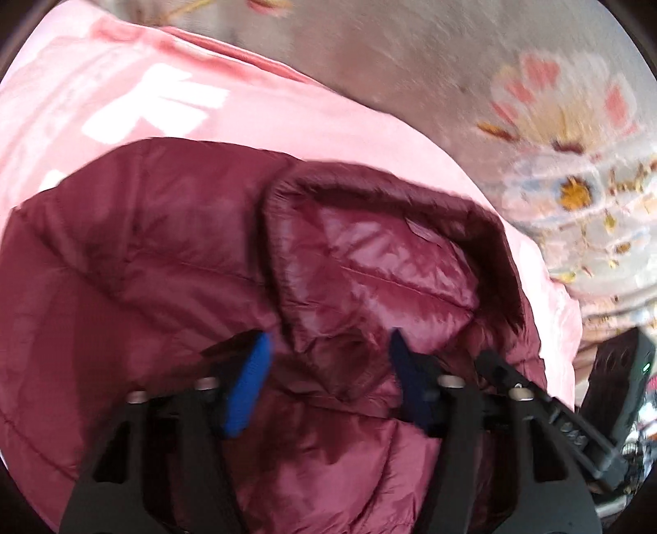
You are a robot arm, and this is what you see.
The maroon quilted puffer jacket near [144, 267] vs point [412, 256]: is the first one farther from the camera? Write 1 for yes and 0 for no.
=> 0
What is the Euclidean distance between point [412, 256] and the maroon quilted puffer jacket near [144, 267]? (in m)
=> roughly 0.165 meters
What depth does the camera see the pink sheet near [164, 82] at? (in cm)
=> roughly 13.1 centimeters
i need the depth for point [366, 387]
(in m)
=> roughly 0.116 meters
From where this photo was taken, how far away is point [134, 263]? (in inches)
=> roughly 3.5 inches
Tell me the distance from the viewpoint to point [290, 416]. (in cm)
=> roughly 11.1 centimeters
